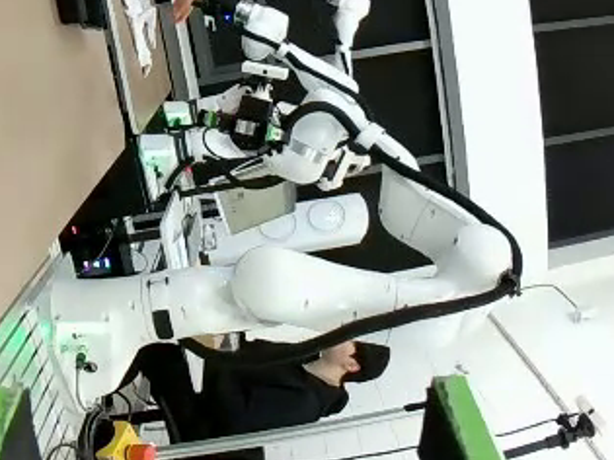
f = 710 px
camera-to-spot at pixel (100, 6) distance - 0.99 meters
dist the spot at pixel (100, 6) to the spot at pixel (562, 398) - 3.70 meters
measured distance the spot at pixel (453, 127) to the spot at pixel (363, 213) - 1.03 meters
